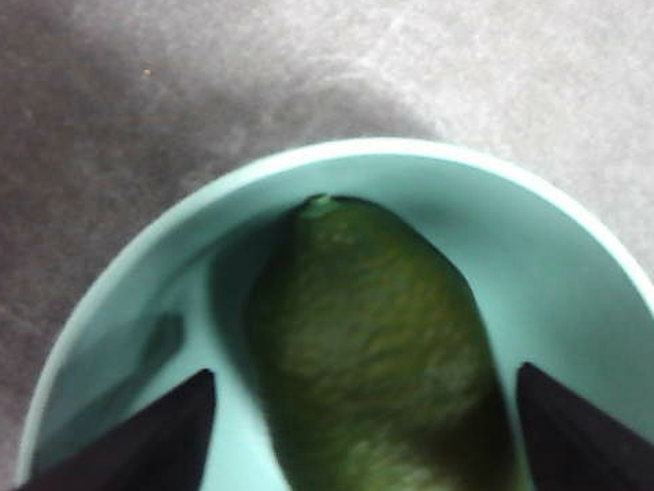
How far would I have to move to get from the teal bowl at column 584, row 275 to the dark green avocado at column 379, row 369 in a straight line?
Answer:
Roughly 48mm
What's the length of the vector from pixel column 602, row 424 to pixel column 307, row 11?
Answer:
Roughly 123mm
depth of pixel column 315, row 361
Answer:
Roughly 113mm
What depth would a depth sensor at the camera report for the dark green avocado at column 379, row 369?
Answer:
Roughly 110mm
Which is nearer to the camera, would you say: pixel column 498, row 331 or pixel column 335, row 174?
Answer:
Pixel column 335, row 174
State how much farther from the camera pixel column 112, row 142 is than the teal bowl at column 584, row 275.
Answer:
Roughly 34mm
Pixel column 307, row 11 further away than pixel column 446, row 478? Yes or no?
Answer:
Yes
